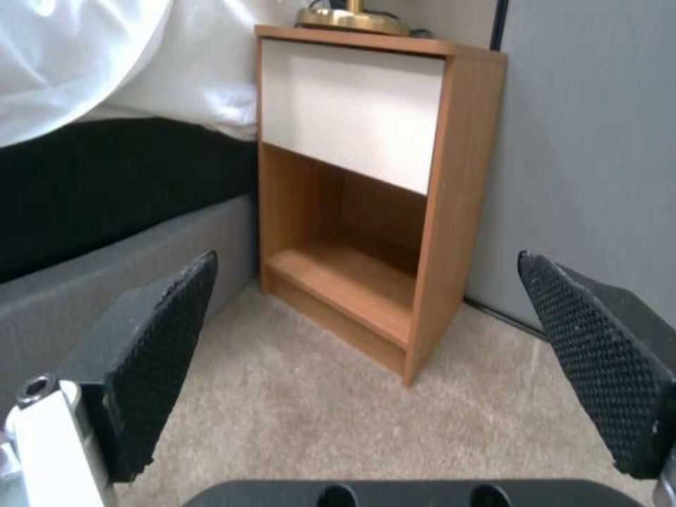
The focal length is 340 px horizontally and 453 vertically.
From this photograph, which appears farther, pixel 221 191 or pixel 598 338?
pixel 221 191

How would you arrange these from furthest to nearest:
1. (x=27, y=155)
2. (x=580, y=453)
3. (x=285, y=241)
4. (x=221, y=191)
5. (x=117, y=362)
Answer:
(x=285, y=241)
(x=221, y=191)
(x=580, y=453)
(x=27, y=155)
(x=117, y=362)

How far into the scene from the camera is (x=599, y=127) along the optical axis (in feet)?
1.989

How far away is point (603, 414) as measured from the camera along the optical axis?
84 mm

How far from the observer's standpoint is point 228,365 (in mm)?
640

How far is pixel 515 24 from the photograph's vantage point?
64.6 cm

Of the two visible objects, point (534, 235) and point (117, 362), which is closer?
point (117, 362)

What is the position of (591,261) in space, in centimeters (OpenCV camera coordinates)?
(49.8, 1.0, 66.4)

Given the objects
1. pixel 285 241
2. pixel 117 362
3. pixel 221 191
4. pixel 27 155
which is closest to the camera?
pixel 117 362

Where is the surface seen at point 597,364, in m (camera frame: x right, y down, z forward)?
(0.065, 0.021, 0.085)

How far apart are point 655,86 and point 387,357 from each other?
1.828 feet

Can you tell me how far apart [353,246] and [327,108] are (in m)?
0.344

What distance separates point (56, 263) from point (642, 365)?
2.100ft

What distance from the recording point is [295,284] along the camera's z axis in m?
0.754

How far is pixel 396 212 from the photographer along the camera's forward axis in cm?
88.5

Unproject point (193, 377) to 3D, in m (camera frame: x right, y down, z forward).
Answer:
(-0.259, 0.165, 0.617)

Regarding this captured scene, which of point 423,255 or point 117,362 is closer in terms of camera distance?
point 117,362

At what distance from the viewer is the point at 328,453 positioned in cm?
52.4

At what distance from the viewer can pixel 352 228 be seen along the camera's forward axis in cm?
94.8

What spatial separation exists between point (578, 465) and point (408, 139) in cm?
46.5

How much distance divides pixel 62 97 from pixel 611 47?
806 mm

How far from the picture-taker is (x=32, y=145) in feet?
1.450

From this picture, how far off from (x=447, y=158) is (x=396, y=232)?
0.382 metres
